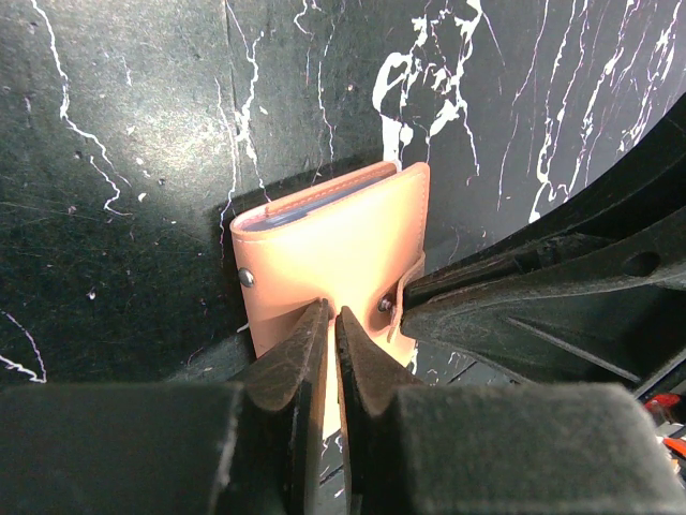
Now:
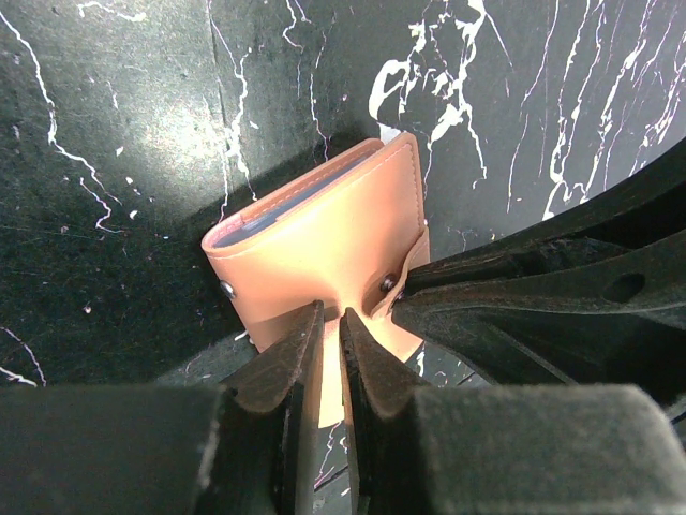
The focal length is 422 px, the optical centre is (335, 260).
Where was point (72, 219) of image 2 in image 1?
[80, 199]
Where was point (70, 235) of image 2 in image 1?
[77, 216]
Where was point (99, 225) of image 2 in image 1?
[107, 207]
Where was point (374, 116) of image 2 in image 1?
[377, 108]
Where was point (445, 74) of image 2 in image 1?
[444, 70]
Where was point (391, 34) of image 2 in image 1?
[395, 27]
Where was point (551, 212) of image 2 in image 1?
[537, 212]
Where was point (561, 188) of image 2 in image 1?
[546, 188]
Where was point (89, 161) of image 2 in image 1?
[100, 139]
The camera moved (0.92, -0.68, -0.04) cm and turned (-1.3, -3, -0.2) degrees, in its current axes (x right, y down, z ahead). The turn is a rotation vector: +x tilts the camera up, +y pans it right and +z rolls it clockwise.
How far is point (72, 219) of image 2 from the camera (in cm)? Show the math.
Match in image 1: (80, 199)
Lens distortion: small
Corrected for the turn = (80, 199) rotated by (1.3, 3, 0.2) degrees = (109, 190)
Shift in x = 109 - 72 = 37 px
Pixels from centre = 109 - 335 = -226 px
Depth = (focal length * move right - pixels from centre * move ahead) / shift = (422 * 0.92 - (-226) * (-0.04)) / 37 = (388.24 - 9.04) / 37 = 379.2 / 37 = 10.2 cm
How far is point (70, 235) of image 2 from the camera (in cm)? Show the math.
Match in image 1: (77, 216)
Lens distortion: small
Corrected for the turn = (77, 216) rotated by (1.3, 3, 0.2) degrees = (106, 207)
Shift in x = 106 - 70 = 36 px
Pixels from centre = 106 - 335 = -229 px
Depth = (focal length * move right - pixels from centre * move ahead) / shift = (422 * 0.92 - (-229) * (-0.04)) / 36 = (388.24 - 9.16) / 36 = 379.08 / 36 = 10.5 cm
